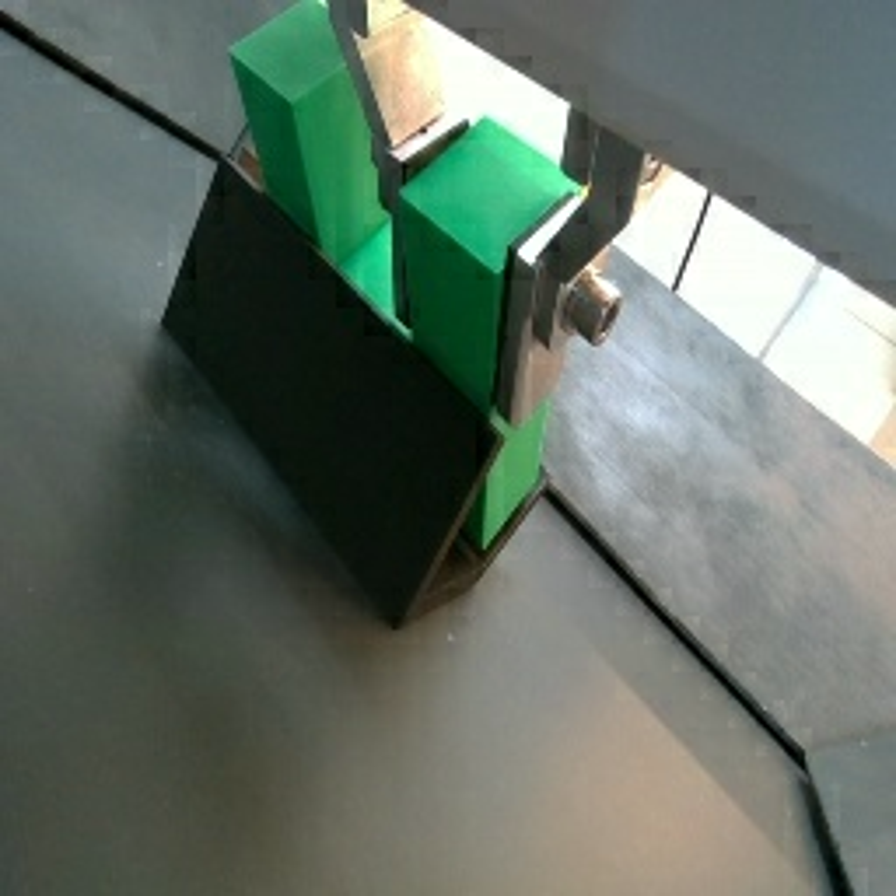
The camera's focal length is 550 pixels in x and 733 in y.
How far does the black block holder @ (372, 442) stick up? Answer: 4.6 cm.
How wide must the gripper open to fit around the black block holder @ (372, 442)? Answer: 5.2 cm.
